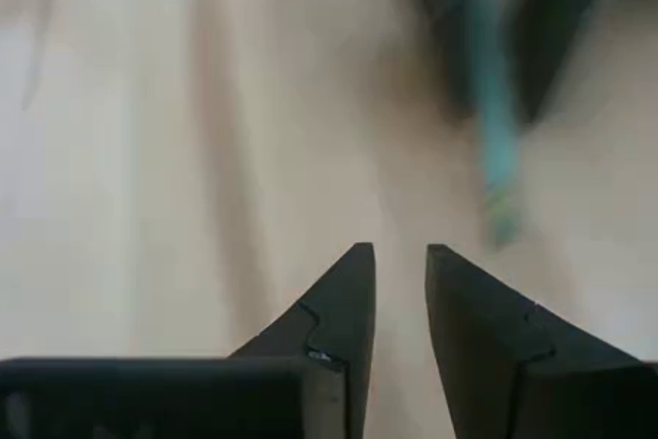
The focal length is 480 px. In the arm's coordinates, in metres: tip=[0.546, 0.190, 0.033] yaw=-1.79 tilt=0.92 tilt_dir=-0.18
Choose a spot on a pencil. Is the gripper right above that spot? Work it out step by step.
Pencil: pixel (494, 163)
Spot straight below the gripper: (398, 312)
Offset right in the image: about 0.036 m
Offset up in the image: about 0.053 m
Image right, in the arm's axes = (cos(yaw), sin(yaw)) = (cos(-1.79), sin(-1.79)) = (-0.217, -0.976)
Image up, in the arm's axes = (-sin(yaw), cos(yaw)) = (0.976, -0.217)
Move = offset right * image right + offset up * image up = 0.036 * (-0.217, -0.976) + 0.053 * (0.976, -0.217) = (0.044, -0.047) m
New position = tip + move = (0.546, 0.190) + (0.044, -0.047) = (0.590, 0.143) m
Distance to move = sqrt(0.044^2 + (-0.047)^2) = 0.064 m
Lined up (within 0.02 m)? 0.064 >= 0.02, so no
